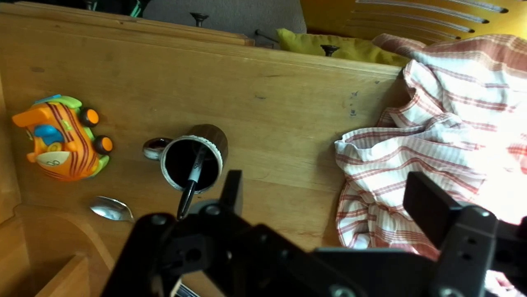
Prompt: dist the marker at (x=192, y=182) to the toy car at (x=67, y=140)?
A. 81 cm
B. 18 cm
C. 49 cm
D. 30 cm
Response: B

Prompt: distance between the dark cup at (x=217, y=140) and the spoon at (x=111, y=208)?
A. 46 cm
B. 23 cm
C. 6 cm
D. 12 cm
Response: B

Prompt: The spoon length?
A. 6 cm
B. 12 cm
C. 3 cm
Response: A

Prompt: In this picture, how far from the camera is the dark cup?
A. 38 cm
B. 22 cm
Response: A

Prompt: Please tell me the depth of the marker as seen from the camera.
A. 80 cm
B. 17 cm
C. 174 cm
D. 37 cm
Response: D

